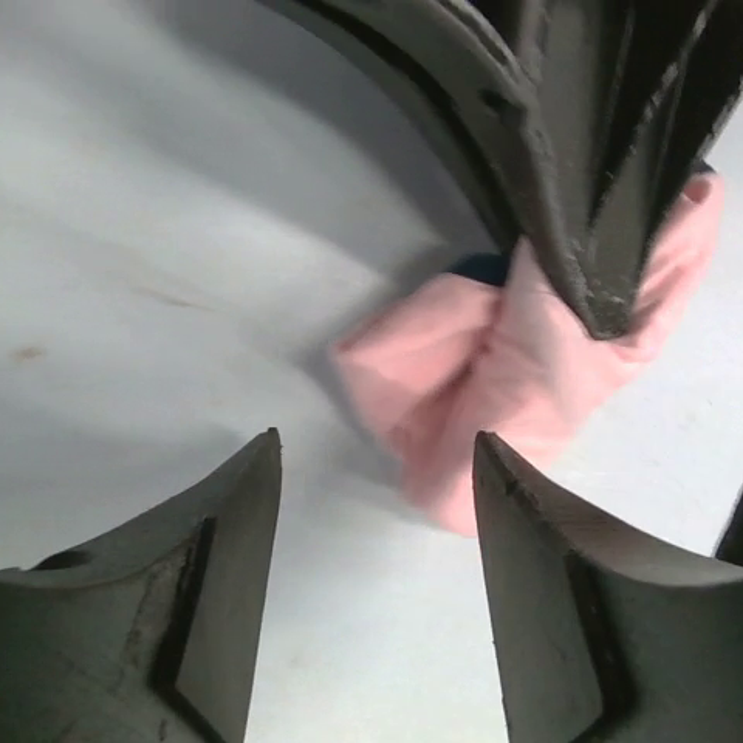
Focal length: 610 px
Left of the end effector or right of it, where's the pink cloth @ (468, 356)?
right
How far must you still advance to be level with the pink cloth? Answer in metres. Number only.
0.027
